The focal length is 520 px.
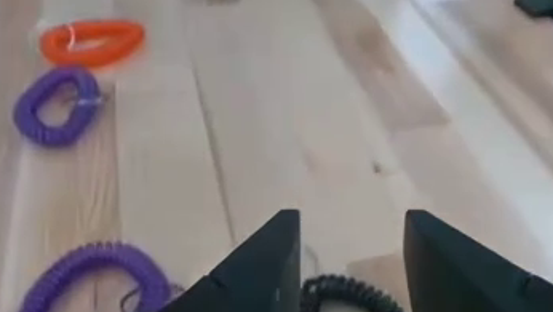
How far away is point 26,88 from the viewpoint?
0.293 m

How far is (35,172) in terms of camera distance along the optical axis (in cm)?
24.8

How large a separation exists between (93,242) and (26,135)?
0.076 m

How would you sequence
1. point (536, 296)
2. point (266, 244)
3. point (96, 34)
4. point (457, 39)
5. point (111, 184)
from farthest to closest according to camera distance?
point (457, 39), point (96, 34), point (111, 184), point (266, 244), point (536, 296)

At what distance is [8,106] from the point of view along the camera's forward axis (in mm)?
282

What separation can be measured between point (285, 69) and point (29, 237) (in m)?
0.169

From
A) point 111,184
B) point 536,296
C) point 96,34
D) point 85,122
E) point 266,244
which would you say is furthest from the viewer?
point 96,34

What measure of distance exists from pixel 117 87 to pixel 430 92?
18.4 cm

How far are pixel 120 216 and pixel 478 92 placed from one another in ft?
0.717

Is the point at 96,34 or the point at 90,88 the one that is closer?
the point at 90,88

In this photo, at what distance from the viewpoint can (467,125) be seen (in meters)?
0.287

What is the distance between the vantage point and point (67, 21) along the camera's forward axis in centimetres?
34.6

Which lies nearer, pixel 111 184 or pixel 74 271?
pixel 74 271

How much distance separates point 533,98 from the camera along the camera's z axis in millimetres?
310

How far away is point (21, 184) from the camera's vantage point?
242 mm

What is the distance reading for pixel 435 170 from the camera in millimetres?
260

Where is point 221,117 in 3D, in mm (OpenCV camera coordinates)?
(-29, -21, 282)

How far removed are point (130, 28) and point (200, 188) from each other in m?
0.141

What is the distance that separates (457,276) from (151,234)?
0.557ft

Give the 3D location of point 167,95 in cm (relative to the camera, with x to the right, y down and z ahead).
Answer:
(-6.1, -3.4, 29.4)

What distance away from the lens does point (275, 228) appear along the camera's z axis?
0.095m

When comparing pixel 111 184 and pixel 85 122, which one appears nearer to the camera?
pixel 111 184

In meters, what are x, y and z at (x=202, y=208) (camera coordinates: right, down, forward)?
(-0.033, 0.024, 0.236)
